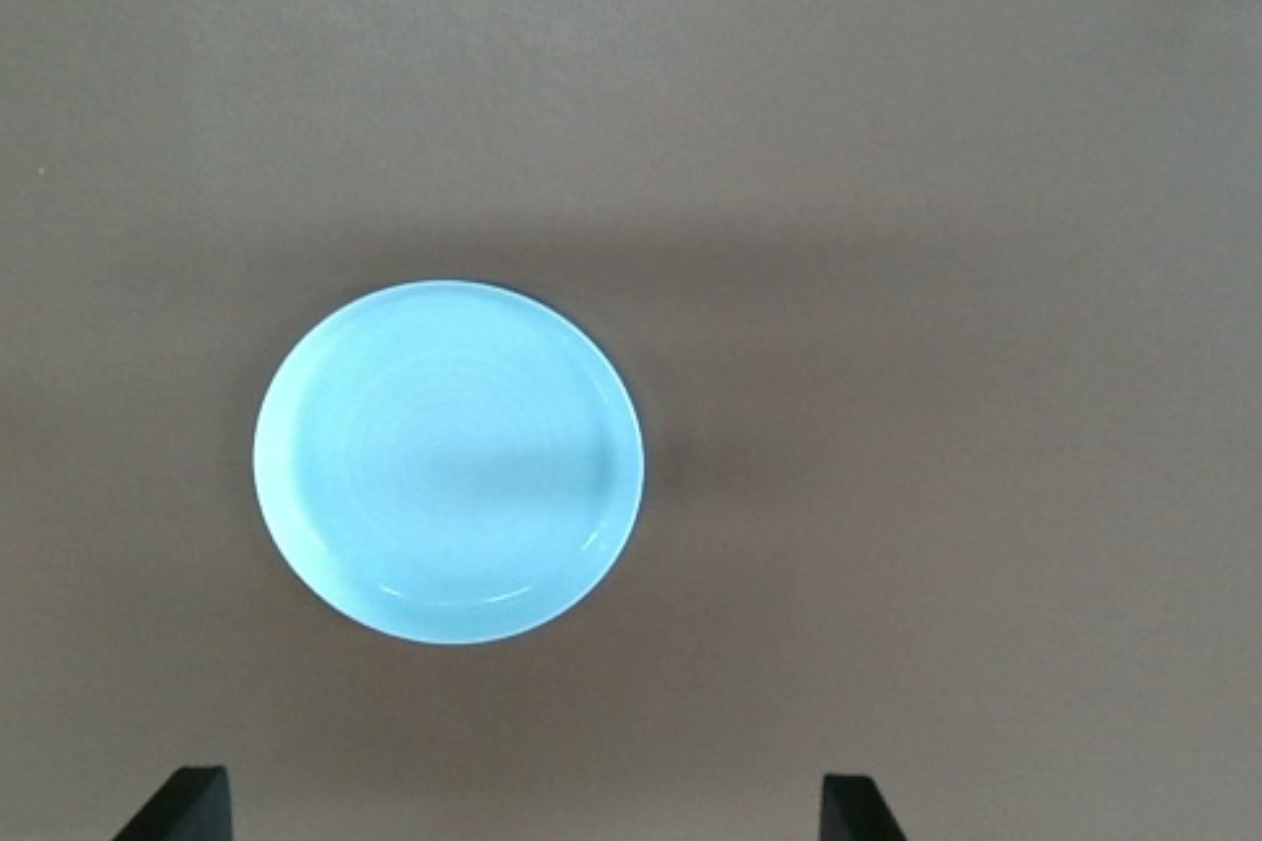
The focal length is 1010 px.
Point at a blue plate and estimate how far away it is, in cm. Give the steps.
Location: (450, 458)
Opposite edges: (253, 463), (645, 463)
Apparent span = 645 − 253 = 392 px
Actual span ≈ 18.6 cm
Distance = focal length × actual span / apparent span = 1010 × 18.6 / 392 = 47.9 cm
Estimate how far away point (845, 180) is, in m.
0.471
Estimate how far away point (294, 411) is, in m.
0.473
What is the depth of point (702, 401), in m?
0.498
